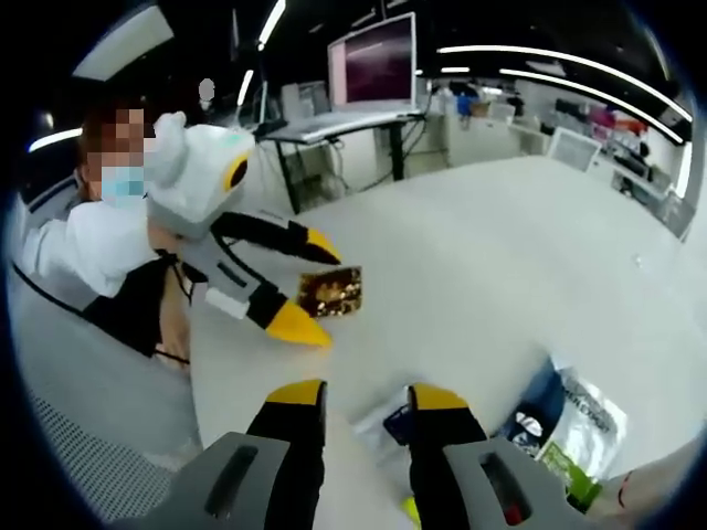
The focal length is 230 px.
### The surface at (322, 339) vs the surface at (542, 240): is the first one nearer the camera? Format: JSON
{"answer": true}

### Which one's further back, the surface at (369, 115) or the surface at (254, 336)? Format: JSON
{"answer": "surface at (369, 115)"}

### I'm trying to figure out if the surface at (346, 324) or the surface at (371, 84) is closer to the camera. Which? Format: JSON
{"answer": "surface at (346, 324)"}

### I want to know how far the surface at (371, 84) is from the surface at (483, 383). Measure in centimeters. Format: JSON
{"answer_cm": 60.4}

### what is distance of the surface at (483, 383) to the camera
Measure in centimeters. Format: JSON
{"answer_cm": 13.6}

